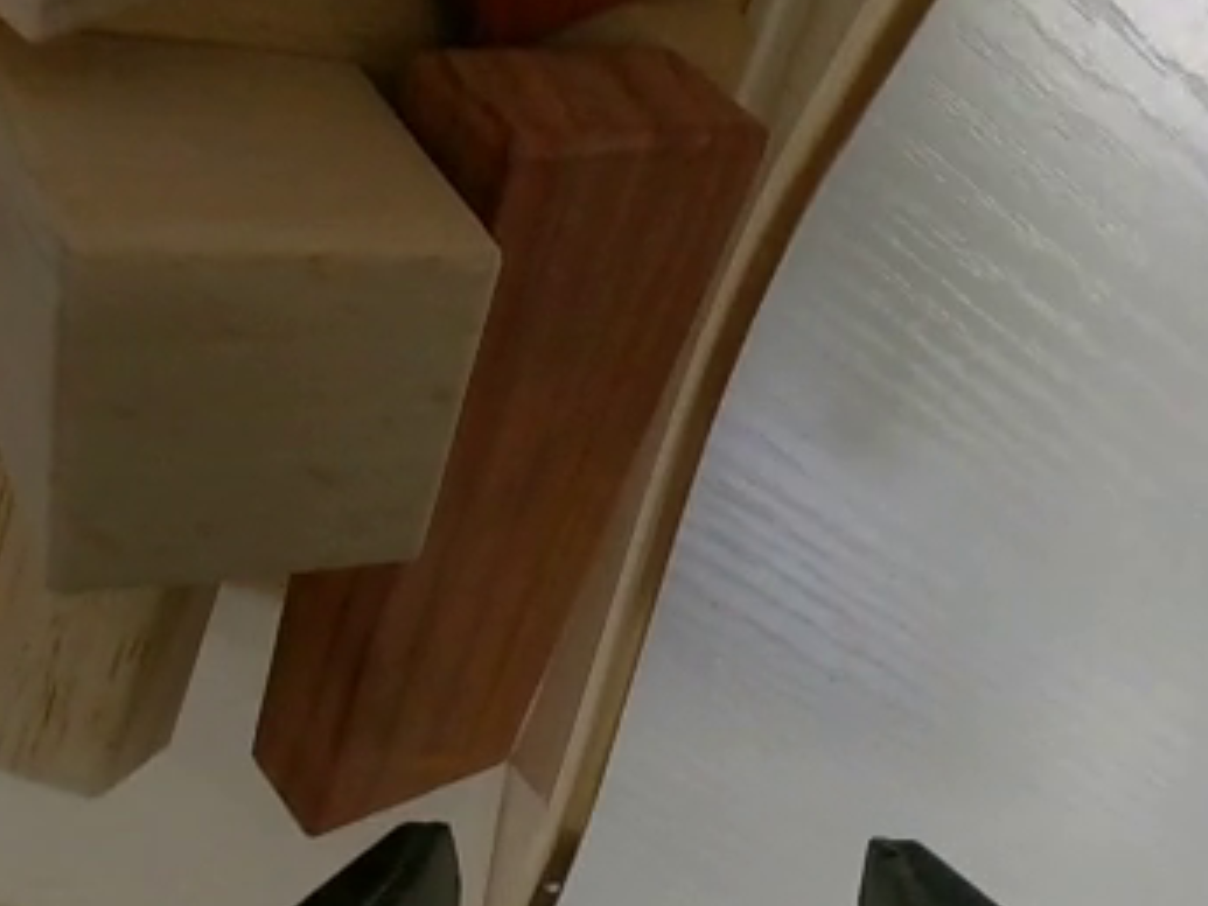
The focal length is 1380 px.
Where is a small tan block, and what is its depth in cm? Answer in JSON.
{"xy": [232, 285], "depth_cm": 8.8}
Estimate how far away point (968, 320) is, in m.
0.161
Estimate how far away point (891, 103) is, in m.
0.147
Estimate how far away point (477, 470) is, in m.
0.128
